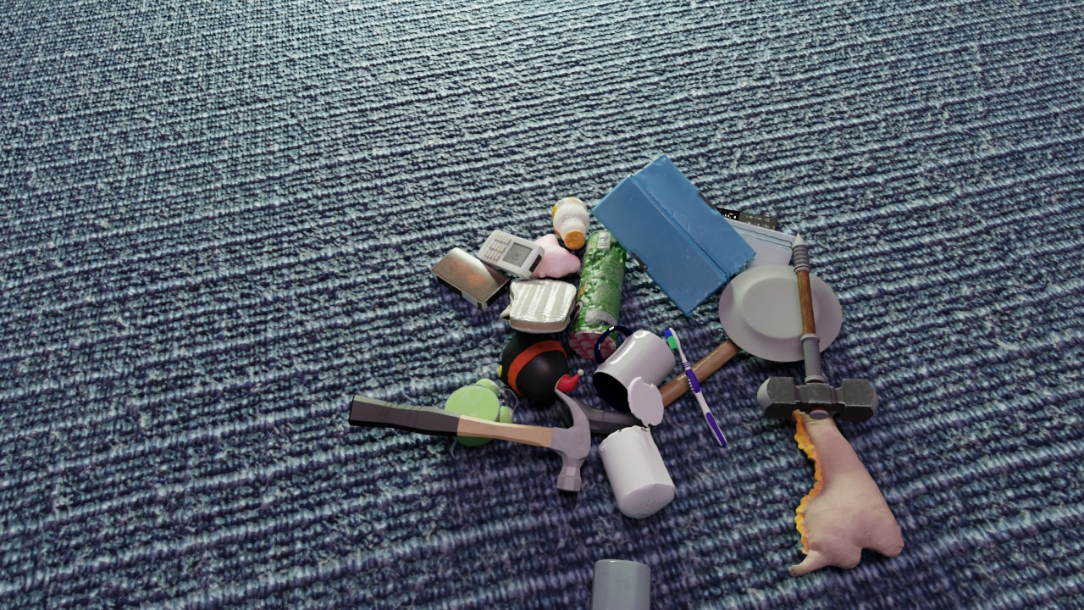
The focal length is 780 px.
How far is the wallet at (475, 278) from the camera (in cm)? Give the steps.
Opposite edges: (439, 261), (497, 295)
Actual size parallel to the image plane ≈ 11.3 cm
Size in the image = √((497 − 439)² + (295 − 261)²) = 67 px
Distance from the camera = focal length × actual size ÷ size in the image = 780 × 11.3 ÷ 67 = 131.6 cm
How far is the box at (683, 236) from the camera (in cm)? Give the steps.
Opposite edges: (625, 178), (723, 285)
Actual size parallel to the image plane ≈ 23.0 cm
Size in the image = √((723 − 625)² + (285 − 178)²) = 145 px
Distance from the camera = focal length × actual size ÷ size in the image = 780 × 23.0 ÷ 145 = 123.7 cm
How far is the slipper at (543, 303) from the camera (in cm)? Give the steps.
Opposite edges: (502, 311), (573, 311)
Actual size parallel to the image plane ≈ 10.6 cm
Size in the image = 573 − 502 = 71 px
Distance from the camera = focal length × actual size ÷ size in the image = 780 × 10.6 ÷ 71 = 116.5 cm
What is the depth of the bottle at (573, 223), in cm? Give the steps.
Opposite edges: (570, 196), (570, 250)
Actual size parallel to the image plane ≈ 9.1 cm
Size in the image = 250 − 196 = 54 px
Distance from the camera = focal length × actual size ÷ size in the image = 780 × 9.1 ÷ 54 = 131.4 cm
